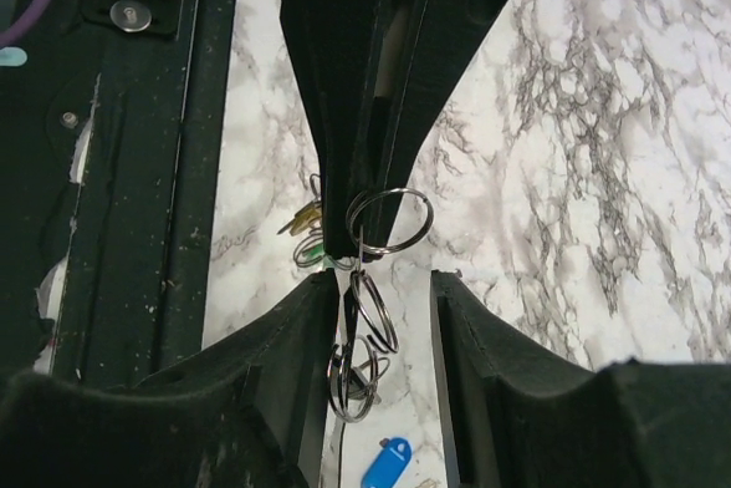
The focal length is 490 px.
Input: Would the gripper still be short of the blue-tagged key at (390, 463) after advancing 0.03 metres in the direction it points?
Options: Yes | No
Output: No
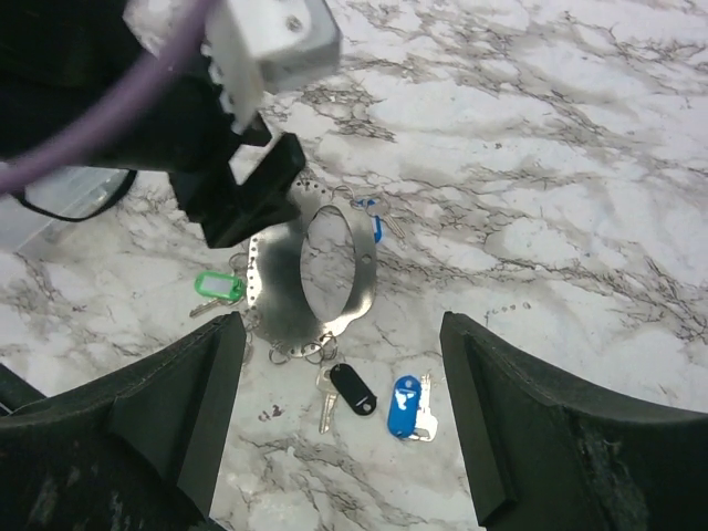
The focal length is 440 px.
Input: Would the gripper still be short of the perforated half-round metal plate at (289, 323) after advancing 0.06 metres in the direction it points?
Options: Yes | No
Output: Yes
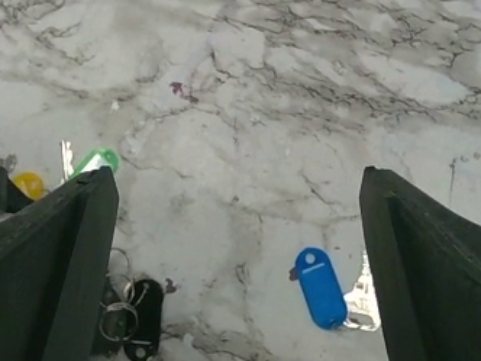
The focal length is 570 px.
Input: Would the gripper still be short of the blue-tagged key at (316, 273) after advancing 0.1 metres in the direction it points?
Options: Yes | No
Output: No
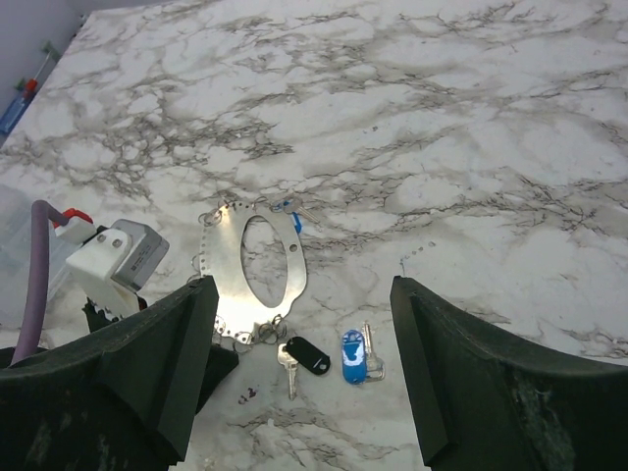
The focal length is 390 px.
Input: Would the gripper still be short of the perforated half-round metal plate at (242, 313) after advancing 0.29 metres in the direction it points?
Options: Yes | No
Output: No
